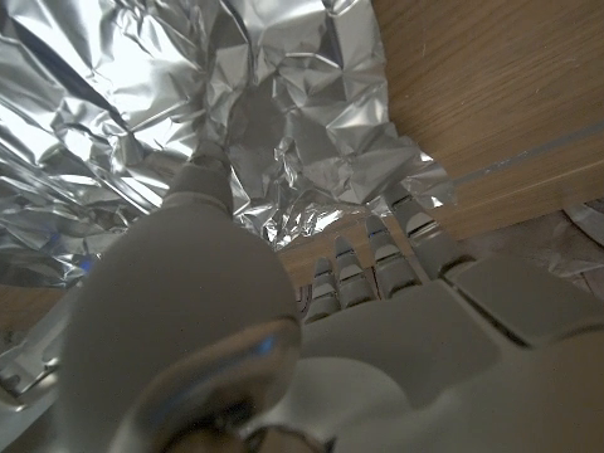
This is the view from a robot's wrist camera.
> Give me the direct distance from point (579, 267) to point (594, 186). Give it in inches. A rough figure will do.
About 4 inches apart.
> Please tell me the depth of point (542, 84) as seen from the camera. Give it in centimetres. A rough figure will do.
The camera is 18 centimetres from point (542, 84).
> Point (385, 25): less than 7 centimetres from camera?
no
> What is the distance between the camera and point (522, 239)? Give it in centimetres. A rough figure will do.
Roughly 45 centimetres from the viewpoint.
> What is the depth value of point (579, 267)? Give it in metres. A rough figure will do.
It's roughly 0.39 metres from the lens.
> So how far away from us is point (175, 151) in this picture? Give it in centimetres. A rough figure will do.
Roughly 16 centimetres.
